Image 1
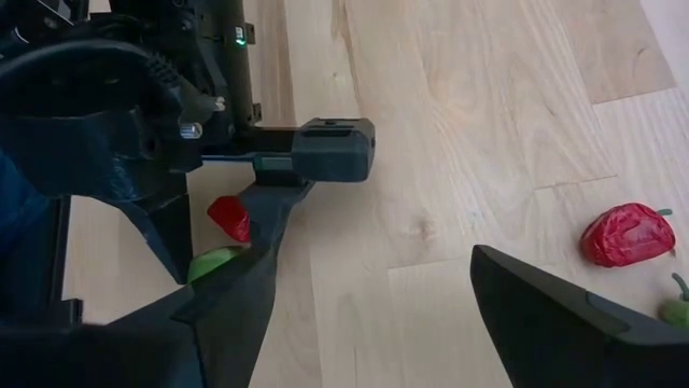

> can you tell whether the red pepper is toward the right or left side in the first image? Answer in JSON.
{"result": "right"}
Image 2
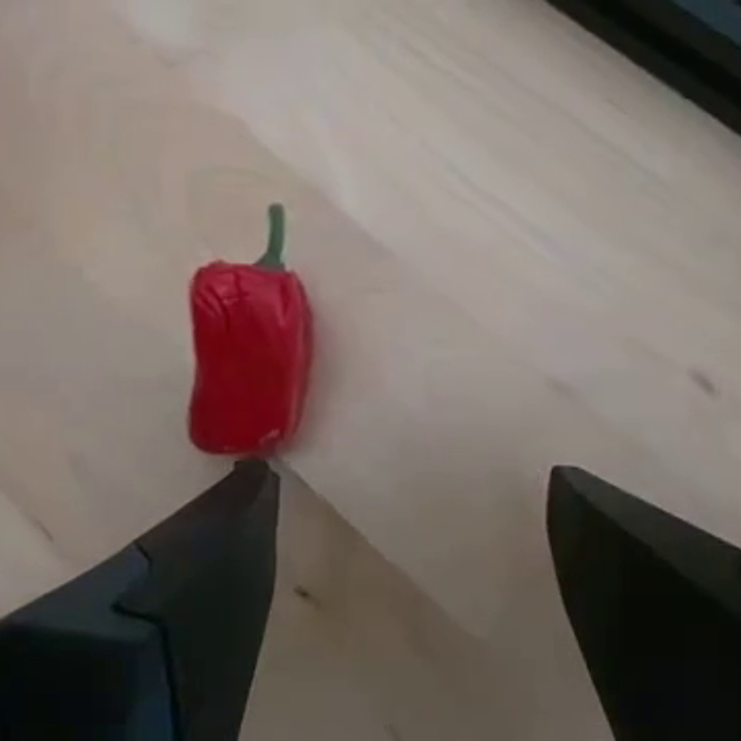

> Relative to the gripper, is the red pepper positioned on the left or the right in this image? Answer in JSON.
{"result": "left"}
